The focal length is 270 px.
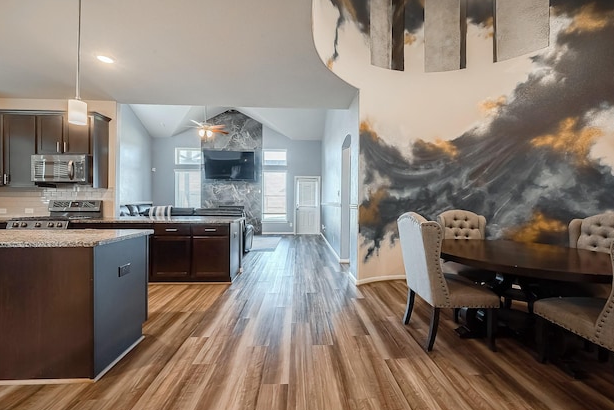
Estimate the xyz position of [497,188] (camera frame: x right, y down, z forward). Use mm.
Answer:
(2817, -243, 4026)

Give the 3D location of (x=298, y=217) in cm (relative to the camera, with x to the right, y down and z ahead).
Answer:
(-30, 44, 966)

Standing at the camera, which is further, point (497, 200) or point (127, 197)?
point (127, 197)

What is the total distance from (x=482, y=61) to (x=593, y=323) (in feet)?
12.7

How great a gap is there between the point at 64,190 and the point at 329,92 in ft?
14.7

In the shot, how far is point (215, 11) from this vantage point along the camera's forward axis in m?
2.41

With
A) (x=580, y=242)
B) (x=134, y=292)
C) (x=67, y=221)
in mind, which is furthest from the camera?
(x=67, y=221)

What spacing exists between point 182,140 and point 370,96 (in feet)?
25.8

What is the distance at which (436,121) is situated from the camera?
4.14 meters

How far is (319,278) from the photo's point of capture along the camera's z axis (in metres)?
4.20

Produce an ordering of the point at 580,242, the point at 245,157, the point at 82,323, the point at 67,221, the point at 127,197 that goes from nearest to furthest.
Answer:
1. the point at 82,323
2. the point at 580,242
3. the point at 67,221
4. the point at 127,197
5. the point at 245,157

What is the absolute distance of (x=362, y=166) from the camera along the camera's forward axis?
4.04 m

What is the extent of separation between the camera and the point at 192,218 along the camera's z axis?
169 inches

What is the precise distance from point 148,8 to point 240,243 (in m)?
3.37

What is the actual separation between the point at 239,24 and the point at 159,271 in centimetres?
326

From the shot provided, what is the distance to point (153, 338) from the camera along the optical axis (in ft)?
7.56

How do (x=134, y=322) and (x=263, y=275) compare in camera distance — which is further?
(x=263, y=275)

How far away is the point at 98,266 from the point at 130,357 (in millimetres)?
785

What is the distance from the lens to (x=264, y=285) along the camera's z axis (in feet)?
12.5

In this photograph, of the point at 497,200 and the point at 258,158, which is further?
the point at 258,158

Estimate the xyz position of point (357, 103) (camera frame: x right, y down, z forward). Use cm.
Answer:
(75, -150, 406)

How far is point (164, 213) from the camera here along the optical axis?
19.0ft

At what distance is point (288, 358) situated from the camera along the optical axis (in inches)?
79.8
